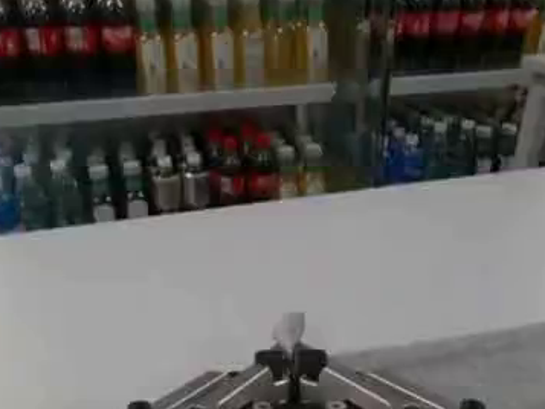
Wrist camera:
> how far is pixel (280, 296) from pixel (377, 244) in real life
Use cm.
9.1 centimetres.
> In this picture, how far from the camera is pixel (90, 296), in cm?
28.7 centimetres.
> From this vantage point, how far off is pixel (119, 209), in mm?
1166 millimetres.
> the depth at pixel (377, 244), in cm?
34.5 centimetres.
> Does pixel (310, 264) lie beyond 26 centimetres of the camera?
Yes.
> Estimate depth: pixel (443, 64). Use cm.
126.7 centimetres.
